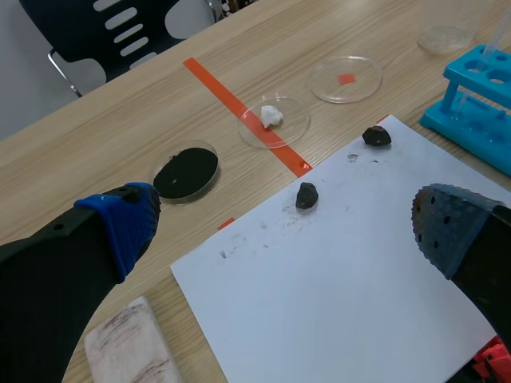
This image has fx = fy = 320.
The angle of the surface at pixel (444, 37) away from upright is 12°.
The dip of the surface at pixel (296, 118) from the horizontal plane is 1°.
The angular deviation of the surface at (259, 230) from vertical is 90°.
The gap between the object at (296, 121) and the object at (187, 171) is 38 millimeters.
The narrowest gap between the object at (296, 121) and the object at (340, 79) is 22 millimeters.
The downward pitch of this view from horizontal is 53°.
